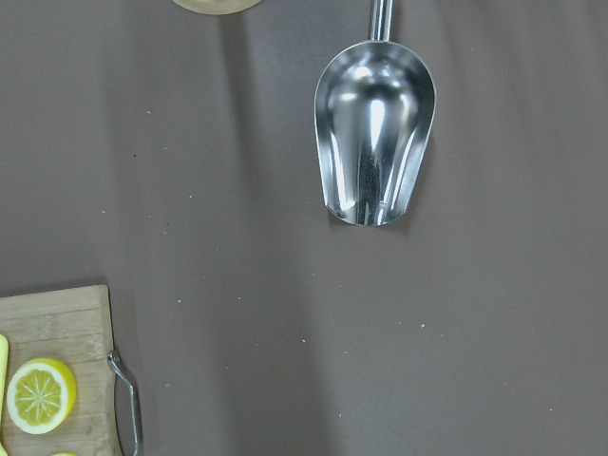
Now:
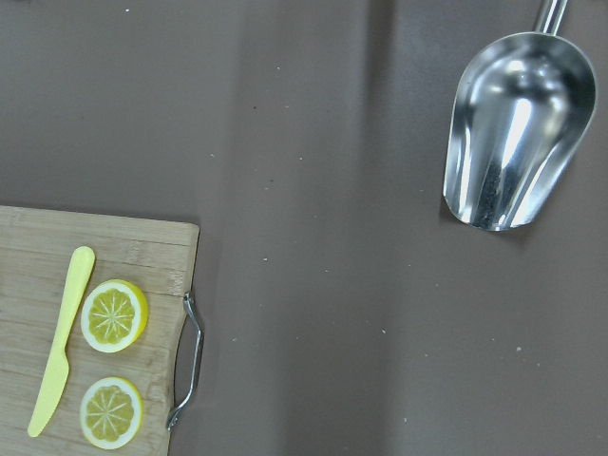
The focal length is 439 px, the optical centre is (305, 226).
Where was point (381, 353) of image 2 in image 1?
[306, 361]
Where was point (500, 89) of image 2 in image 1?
[353, 94]
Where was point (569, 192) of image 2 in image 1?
[436, 174]
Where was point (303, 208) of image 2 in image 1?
[204, 243]
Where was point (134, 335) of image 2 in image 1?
[66, 409]
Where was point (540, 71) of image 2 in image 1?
[384, 73]
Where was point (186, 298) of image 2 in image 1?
[110, 359]
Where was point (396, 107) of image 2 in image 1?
[269, 128]
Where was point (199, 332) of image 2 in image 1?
[131, 387]
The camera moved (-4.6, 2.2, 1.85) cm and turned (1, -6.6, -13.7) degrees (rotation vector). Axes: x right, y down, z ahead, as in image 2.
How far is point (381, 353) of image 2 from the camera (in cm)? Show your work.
Same point in image 1: (306, 361)
Lens distortion: small
Without the rotation = (306, 361) rotated by (-1, 6.6, 13.7) degrees = (323, 372)
Parallax in x = 323 - 381 = -58 px
Pixels from centre = 323 - 305 = 18 px
Depth = (focal length * move right - pixels from centre * move ahead) / parallax = (439 * (-4.6) - 18 * 1.85) / (-58) = (-2019.4 - 33.3) / (-58) = -2052.7 / (-58) = 35.4 cm
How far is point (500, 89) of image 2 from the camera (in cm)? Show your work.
Same point in image 1: (353, 94)
Lens distortion: small
Without the rotation = (353, 94) rotated by (-1, 6.6, 13.7) degrees = (434, 121)
Parallax in x = 434 - 500 = -66 px
Pixels from centre = 434 - 305 = 129 px
Depth = (focal length * move right - pixels from centre * move ahead) / parallax = (439 * (-4.6) - 129 * 1.85) / (-66) = (-2019.4 - 238.65) / (-66) = -2258.05 / (-66) = 34.2 cm
